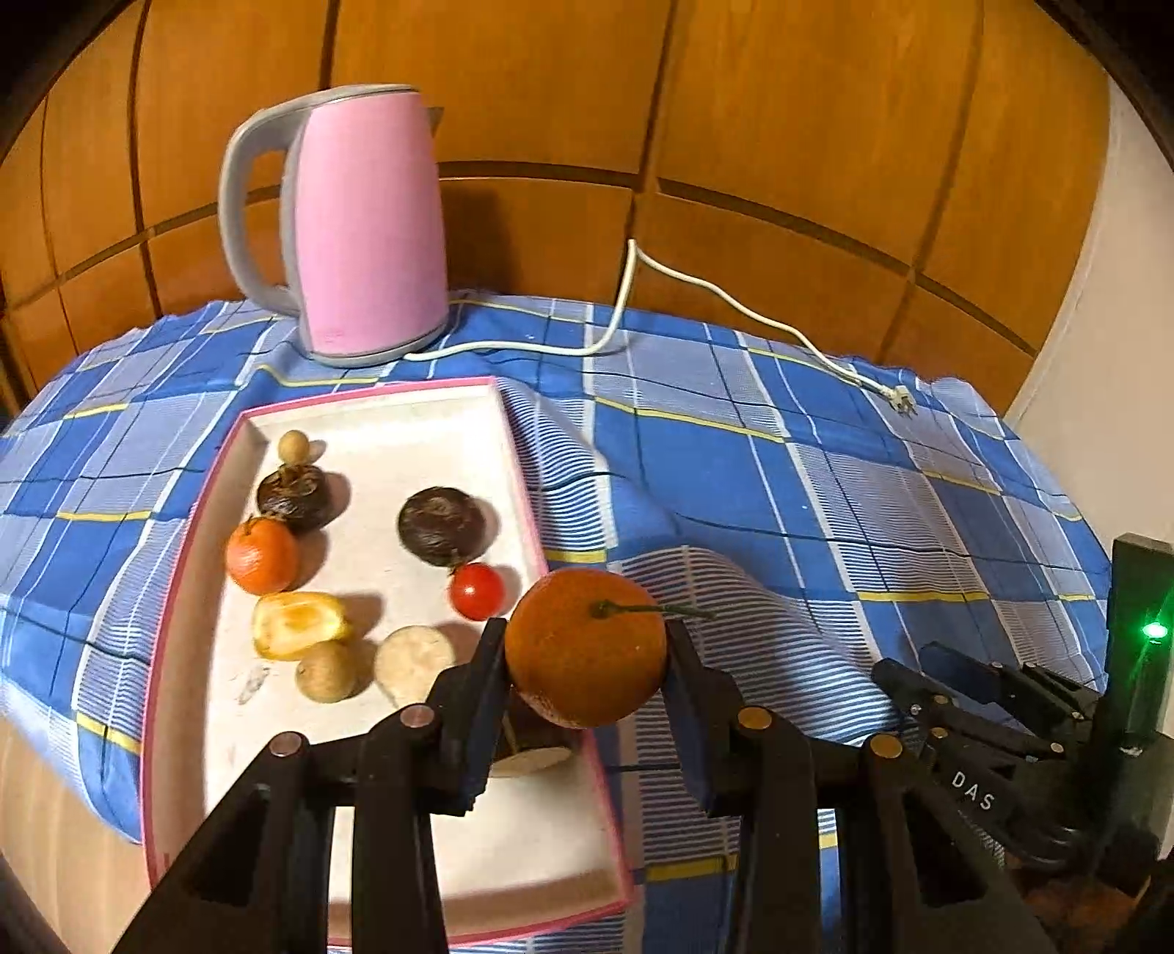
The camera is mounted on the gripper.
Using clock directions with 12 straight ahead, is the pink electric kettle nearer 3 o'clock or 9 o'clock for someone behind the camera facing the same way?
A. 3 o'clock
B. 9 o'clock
B
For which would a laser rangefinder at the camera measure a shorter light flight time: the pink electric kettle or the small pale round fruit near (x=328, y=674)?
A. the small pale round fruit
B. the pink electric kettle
A
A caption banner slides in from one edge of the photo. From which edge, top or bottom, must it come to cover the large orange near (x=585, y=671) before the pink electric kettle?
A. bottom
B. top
A
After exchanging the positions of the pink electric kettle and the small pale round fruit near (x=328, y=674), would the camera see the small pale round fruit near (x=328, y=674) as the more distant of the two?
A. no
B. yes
B
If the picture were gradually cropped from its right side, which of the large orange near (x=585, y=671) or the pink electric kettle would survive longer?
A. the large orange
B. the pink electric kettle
B
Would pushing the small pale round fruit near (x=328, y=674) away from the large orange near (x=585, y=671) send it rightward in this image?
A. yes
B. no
B
